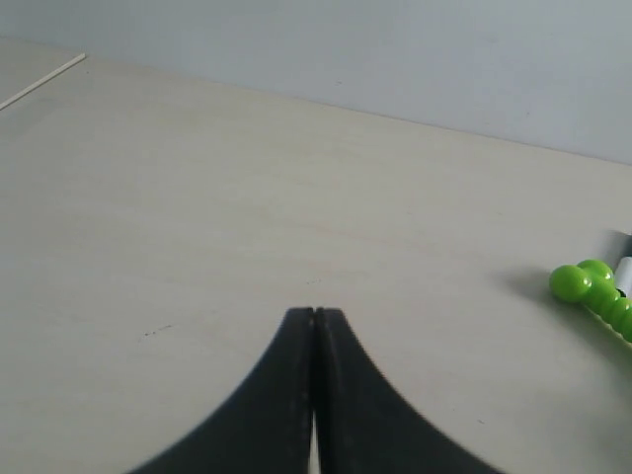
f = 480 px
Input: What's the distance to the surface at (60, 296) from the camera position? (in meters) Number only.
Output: 0.328
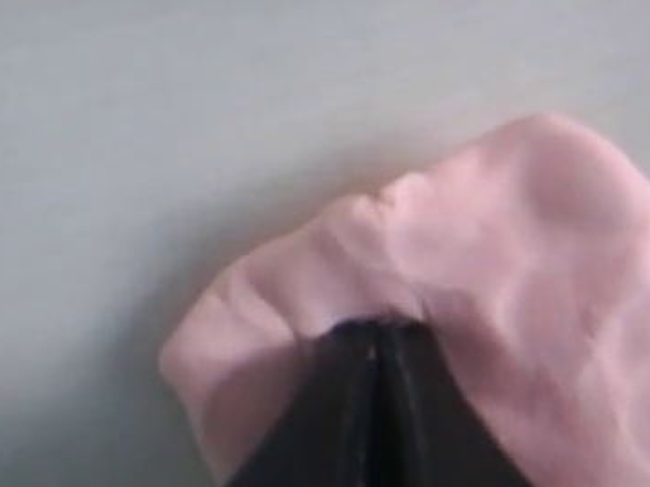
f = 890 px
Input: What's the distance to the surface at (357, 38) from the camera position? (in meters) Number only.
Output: 0.118
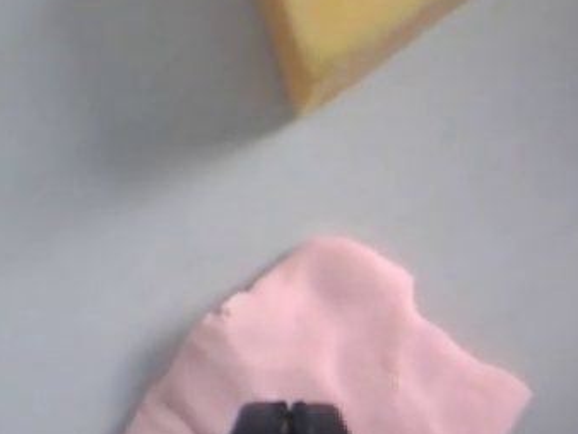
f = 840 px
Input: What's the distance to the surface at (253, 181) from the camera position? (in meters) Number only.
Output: 0.162
